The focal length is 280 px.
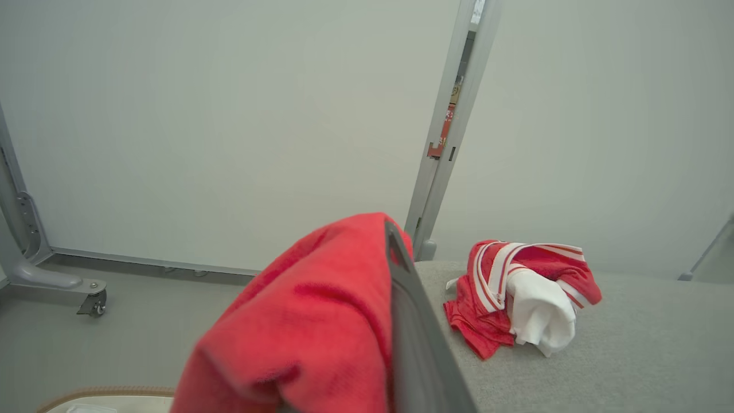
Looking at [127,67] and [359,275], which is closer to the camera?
[359,275]

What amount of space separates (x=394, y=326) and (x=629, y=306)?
558 mm

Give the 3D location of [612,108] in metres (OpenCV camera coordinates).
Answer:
(0.588, -0.235, 0.647)

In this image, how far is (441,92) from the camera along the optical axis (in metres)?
0.623

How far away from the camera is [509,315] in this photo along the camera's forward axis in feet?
1.076

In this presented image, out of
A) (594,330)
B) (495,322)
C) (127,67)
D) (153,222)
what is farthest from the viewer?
(153,222)

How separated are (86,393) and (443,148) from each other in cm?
78.2

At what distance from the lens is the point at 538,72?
610 mm

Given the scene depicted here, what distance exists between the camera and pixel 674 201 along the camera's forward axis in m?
0.761

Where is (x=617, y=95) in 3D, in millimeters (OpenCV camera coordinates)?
(591, -261, 636)

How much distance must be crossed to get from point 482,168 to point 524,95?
186 millimetres

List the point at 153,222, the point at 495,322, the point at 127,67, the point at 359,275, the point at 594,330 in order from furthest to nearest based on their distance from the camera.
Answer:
1. the point at 153,222
2. the point at 127,67
3. the point at 594,330
4. the point at 495,322
5. the point at 359,275

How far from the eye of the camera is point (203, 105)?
602 mm

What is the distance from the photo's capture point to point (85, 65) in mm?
551

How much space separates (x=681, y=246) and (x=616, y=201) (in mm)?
339

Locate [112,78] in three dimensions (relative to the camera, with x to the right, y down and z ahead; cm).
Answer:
(-53.1, -26.9, 56.6)

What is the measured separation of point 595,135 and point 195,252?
1.067 metres

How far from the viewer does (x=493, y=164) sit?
27.38 inches

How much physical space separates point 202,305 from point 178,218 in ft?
0.786

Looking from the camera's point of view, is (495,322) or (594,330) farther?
(594,330)

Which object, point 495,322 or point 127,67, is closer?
point 495,322

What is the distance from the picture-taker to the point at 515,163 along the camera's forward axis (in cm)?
69.7

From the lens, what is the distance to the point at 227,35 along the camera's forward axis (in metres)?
0.550
